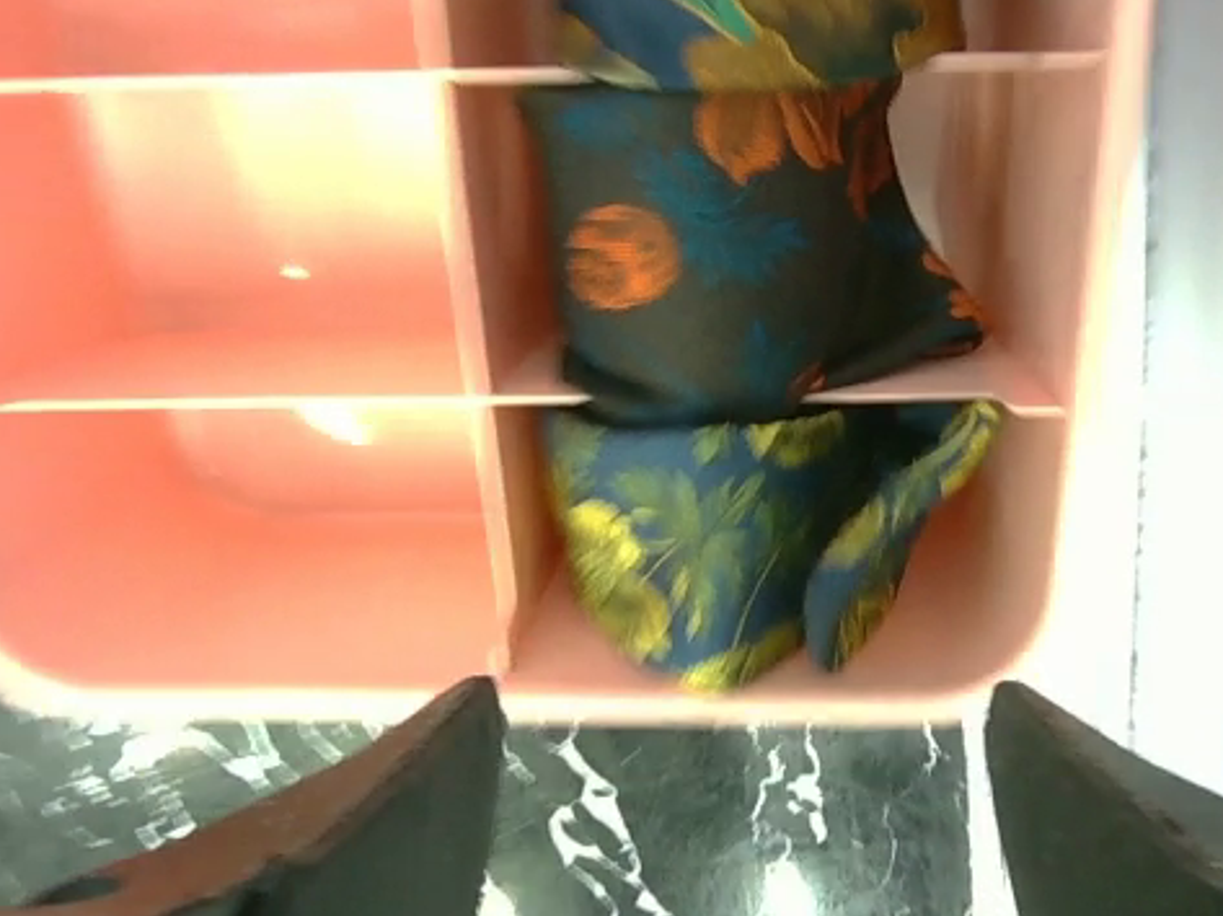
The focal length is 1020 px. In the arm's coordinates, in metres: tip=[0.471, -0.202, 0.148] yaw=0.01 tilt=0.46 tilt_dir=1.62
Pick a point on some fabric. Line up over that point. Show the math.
Fabric: at (668, 6)
Spot straight below the gripper: (751, 547)
Error right in the image ≈ -0.013 m
Error up in the image ≈ 0.094 m
Image right, in the arm's axes = (cos(yaw), sin(yaw)) = (cos(0.01), sin(0.01)) = (1.000, 0.010)
Image up, in the arm's axes = (-sin(yaw), cos(yaw)) = (-0.010, 1.000)
Move = error right × image right + error up × image up = -0.013 × (1.000, 0.010) + 0.094 × (-0.010, 1.000) = (-0.014, 0.094) m
Target = tip + move = (0.471, -0.202) + (-0.014, 0.094) = (0.457, -0.108) m
Length of the move = √((-0.014)² + 0.094²) = 0.095 m
Lined up before the move (within 0.02 m)? 0.095 ≥ 0.02, so no
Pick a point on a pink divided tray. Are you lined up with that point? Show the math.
Pink divided tray: at (236, 314)
Spot straight below the gripper: (751, 547)
Error right in the image ≈ -0.138 m
Error up in the image ≈ 0.032 m
Image right, in the arm's axes = (cos(yaw), sin(yaw)) = (cos(0.01), sin(0.01)) = (1.000, 0.010)
Image up, in the arm's axes = (-sin(yaw), cos(yaw)) = (-0.010, 1.000)
Move = error right × image right + error up × image up = -0.138 × (1.000, 0.010) + 0.032 × (-0.010, 1.000) = (-0.138, 0.031) m
Target = tip + move = (0.471, -0.202) + (-0.138, 0.031) = (0.333, -0.171) m
Length of the move = √((-0.138)² + 0.031²) = 0.141 m
Lined up (within 0.02 m)? 0.141 ≥ 0.02, so no
